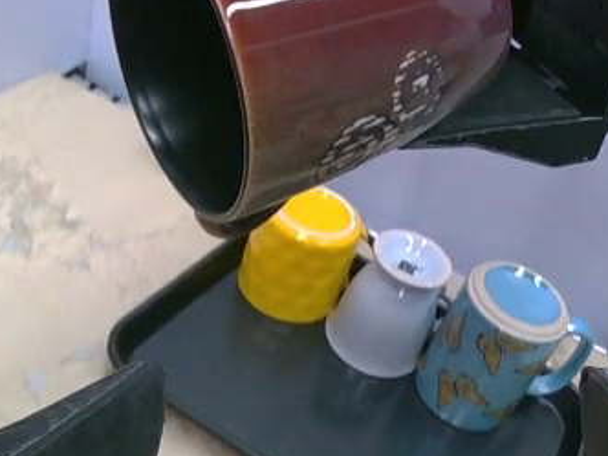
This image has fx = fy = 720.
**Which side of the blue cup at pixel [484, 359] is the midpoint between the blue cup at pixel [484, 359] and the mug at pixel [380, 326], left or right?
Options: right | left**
left

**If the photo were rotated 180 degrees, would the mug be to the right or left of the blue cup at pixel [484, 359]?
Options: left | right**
right

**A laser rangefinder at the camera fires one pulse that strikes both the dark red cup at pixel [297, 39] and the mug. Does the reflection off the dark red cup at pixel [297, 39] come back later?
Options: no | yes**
no

